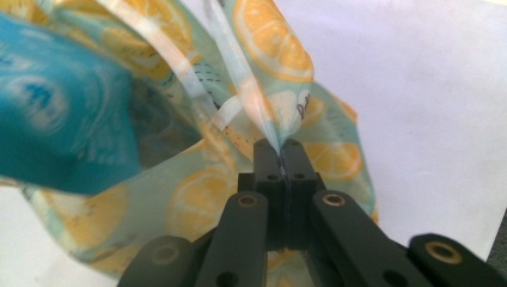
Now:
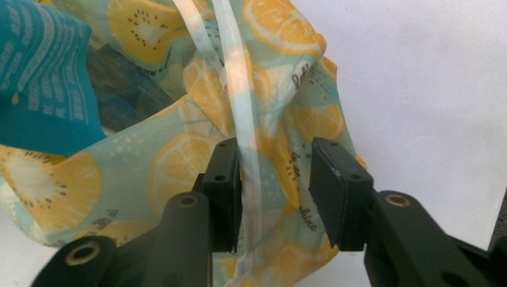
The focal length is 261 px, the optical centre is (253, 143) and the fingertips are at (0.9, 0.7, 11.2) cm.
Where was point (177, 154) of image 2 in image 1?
[199, 187]
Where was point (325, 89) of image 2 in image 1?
[342, 127]
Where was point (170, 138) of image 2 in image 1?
[192, 172]
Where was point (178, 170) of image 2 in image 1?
[197, 200]
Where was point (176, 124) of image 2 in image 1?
[198, 162]
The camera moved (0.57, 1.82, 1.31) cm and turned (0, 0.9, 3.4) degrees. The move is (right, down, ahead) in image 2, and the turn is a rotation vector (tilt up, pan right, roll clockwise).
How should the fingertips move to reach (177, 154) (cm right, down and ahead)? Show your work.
In image 1: (199, 187)
Lens distortion: small
Without the rotation = (199, 187) rotated by (0, -0.9, -3.4) degrees = (197, 190)
Disparity in y = 190 - 154 = 36 px
Pixels from centre = 190 - 143 = 47 px
Depth = (focal length * move down - pixels from centre * move ahead) / disparity = (261 * 1.82 - 47 * 1.31) / 36 = (475.02 - 61.57) / 36 = 413.45 / 36 = 11.5 cm
Right of the camera = (x - centre x) * depth / focal length = (177 - 253) * 11.5 / 261 = -3.3 cm
Down from the camera = (y - centre y) * depth / focal length = (154 - 143) * 11.5 / 261 = 0.5 cm
From the fingertips = (right, down, depth) - fingertips = (-3.3, 0.5, 11.5) - (0.9, 0.7, 11.2) = (-4.2, -0.2, 0.3) cm
If I closed now, would that point be between the fingertips? maybe
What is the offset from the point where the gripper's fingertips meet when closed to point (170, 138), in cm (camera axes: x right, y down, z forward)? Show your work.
In image 1: (192, 172)
Lens distortion: small
Without the rotation = (192, 172) rotated by (0, -0.9, -3.4) degrees = (189, 176)
Disparity in y = 176 - 138 = 38 px
Pixels from centre = 176 - 143 = 33 px
Depth = (focal length * move down - pixels from centre * move ahead) / disparity = (261 * 1.82 - 33 * 1.31) / 38 = (475.02 - 43.23) / 38 = 431.79 / 38 = 11.4 cm
Right of the camera = (x - centre x) * depth / focal length = (170 - 253) * 11.4 / 261 = -3.6 cm
Down from the camera = (y - centre y) * depth / focal length = (138 - 143) * 11.4 / 261 = -0.2 cm
From the fingertips = (right, down, depth) - fingertips = (-3.6, -0.2, 11.4) - (0.9, 0.7, 11.2) = (-4.5, -0.9, 0.2) cm
If I closed now, would that point be between the fingertips? maybe
